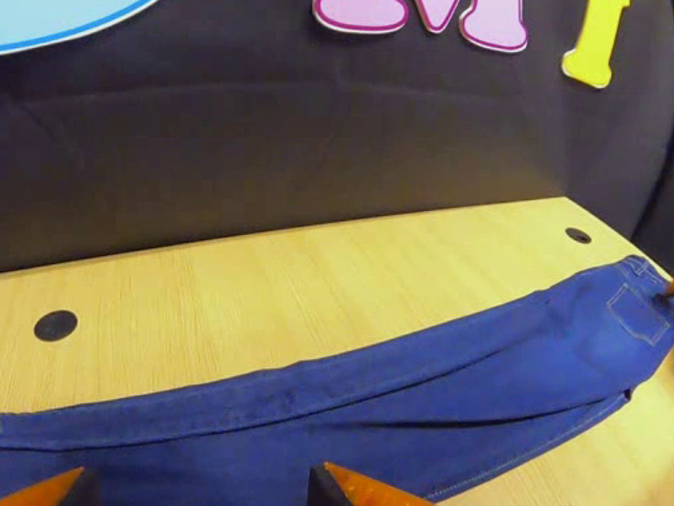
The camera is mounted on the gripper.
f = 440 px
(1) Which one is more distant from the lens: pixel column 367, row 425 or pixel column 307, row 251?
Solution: pixel column 307, row 251
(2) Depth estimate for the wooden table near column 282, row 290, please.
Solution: 19.1 inches
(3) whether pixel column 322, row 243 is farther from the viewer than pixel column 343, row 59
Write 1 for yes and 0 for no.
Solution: 1
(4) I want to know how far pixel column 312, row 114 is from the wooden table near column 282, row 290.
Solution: 9.0 inches
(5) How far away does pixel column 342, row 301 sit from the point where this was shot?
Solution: 19.0 inches
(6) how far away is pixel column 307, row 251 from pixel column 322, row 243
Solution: 1.2 inches
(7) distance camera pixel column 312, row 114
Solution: 17.7 inches
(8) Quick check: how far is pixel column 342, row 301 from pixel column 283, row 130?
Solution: 8.8 inches
